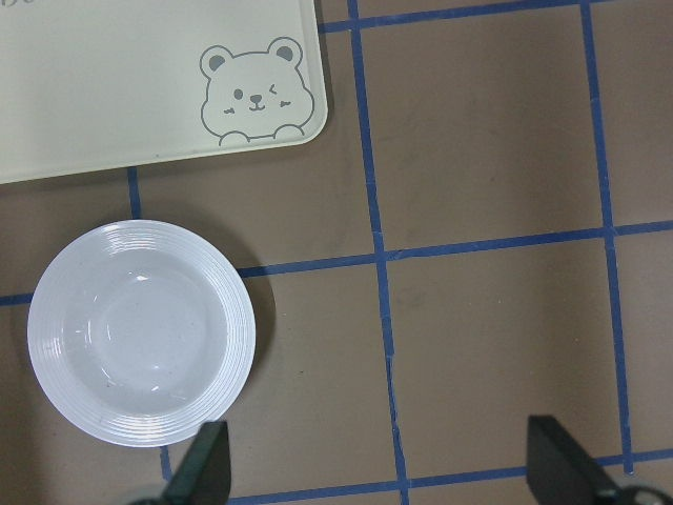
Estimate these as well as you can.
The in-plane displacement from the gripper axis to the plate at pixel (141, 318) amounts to 21.5 cm left and 4.7 cm down.
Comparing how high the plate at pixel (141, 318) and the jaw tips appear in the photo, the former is higher.
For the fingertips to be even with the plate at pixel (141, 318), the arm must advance 33.7 cm.
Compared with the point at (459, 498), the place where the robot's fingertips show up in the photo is higher.
